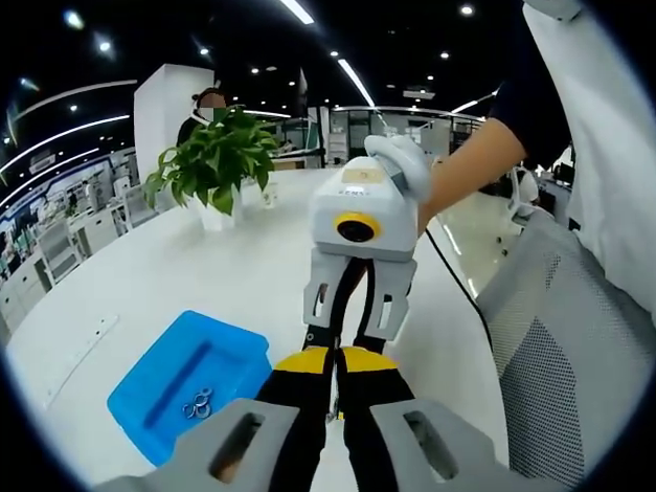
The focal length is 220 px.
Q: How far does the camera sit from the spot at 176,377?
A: 17.5 centimetres, roughly.
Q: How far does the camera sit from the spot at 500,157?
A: 18.1 centimetres, roughly.
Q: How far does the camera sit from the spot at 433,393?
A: 16.5 centimetres, roughly.
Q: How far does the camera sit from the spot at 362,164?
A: 13.2 centimetres, roughly.
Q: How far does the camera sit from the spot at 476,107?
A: 393.1 centimetres, roughly.
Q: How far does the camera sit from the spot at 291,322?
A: 27.4 centimetres, roughly.
